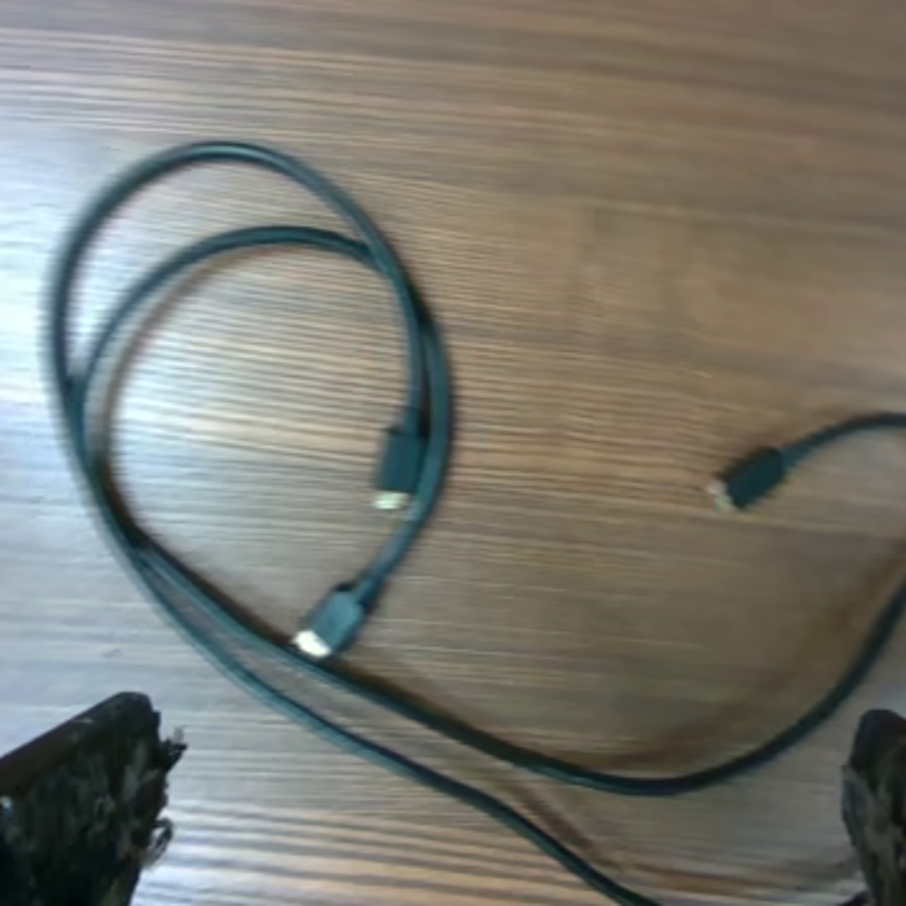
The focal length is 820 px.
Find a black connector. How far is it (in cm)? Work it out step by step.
Location: (751, 479)
Edge pixels: (715, 503), (789, 454)
Apparent size = sqrt((789 - 715)**2 + (503 - 454)**2) = 89 px
True size ~ 3.0 cm
Distance = focal length * true size / apparent size = 820 * 3.0 / 89 = 27.6 cm
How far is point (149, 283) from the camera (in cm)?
27.2
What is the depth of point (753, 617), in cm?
29.0
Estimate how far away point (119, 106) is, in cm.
27.2
